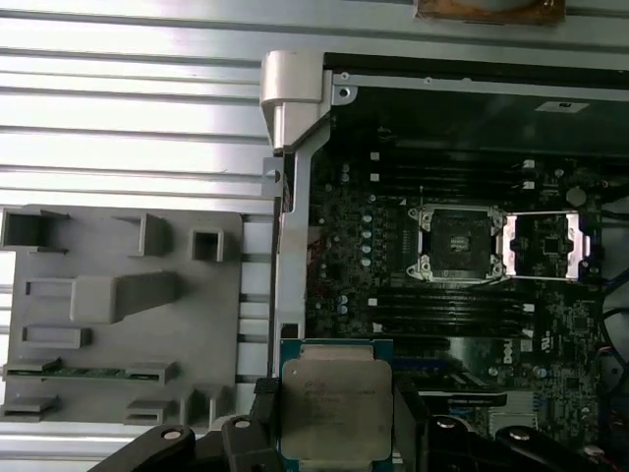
the surface at <75, 308> distance to camera (centimeters): 23.9
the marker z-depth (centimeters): Marker not found
estimated 3D distance, the surface at <461, 296> to the surface at <285, 219> (centimeters): 22.0
sensor-to-cpu distance (centimeters): 14.9
